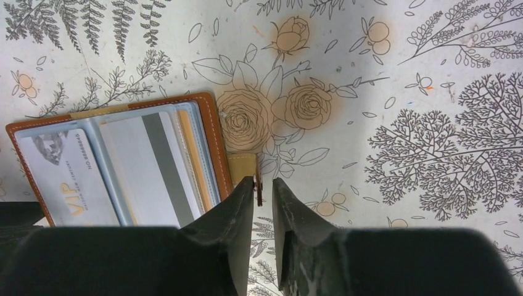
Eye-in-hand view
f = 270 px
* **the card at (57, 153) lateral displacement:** 5.5 inches to the left
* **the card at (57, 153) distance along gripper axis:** 1.3 inches
